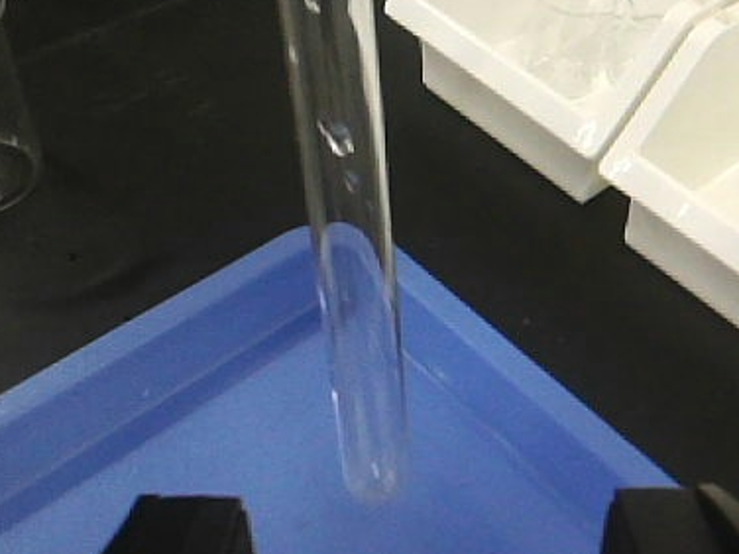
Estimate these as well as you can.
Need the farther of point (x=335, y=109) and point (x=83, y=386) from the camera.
Point (x=83, y=386), I'd say.

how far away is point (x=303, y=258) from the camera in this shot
Somewhere near 460 mm.

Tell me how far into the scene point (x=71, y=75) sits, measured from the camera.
Roughly 591 mm.

